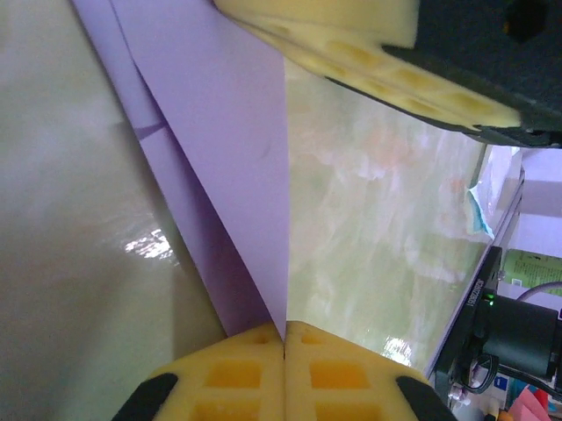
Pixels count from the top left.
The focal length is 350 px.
Determine if the small light-blue card at x=479, y=210 is positioned left of the end effector. no
